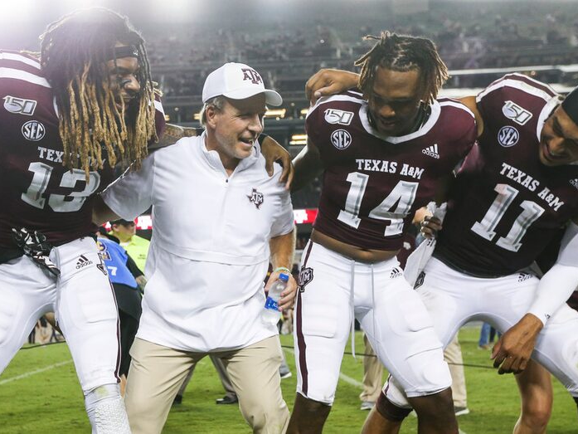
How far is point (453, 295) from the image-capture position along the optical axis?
3783mm

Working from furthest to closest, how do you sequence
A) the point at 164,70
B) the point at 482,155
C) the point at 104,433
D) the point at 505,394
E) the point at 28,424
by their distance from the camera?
the point at 164,70 > the point at 505,394 > the point at 28,424 > the point at 482,155 > the point at 104,433

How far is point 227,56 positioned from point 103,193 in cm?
3004

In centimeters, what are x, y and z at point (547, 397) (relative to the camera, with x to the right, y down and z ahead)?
(144, 100, 433)

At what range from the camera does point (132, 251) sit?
25.0ft

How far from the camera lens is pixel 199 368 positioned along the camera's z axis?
9.76m

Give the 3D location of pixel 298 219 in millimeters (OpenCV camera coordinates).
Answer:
(288, 72, 22485)

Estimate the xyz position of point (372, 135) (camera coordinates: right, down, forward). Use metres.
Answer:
(0.37, -0.36, 3.41)

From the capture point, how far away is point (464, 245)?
12.5ft

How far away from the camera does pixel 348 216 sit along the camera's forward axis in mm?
3561

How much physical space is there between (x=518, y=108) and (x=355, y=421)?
3641 millimetres

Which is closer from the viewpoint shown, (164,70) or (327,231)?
(327,231)

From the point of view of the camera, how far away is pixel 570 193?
3.50 meters

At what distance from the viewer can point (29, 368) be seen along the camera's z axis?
1038cm

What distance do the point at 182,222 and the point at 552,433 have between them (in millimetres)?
3840

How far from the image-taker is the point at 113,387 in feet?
10.2

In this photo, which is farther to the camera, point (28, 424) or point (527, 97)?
point (28, 424)

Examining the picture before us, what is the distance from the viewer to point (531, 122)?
3494 millimetres

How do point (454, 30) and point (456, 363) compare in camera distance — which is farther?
point (454, 30)

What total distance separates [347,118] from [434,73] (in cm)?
42

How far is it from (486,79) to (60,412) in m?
25.1

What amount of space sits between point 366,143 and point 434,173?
1.14 feet

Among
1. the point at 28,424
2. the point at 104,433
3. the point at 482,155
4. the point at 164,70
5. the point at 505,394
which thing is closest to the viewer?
the point at 104,433
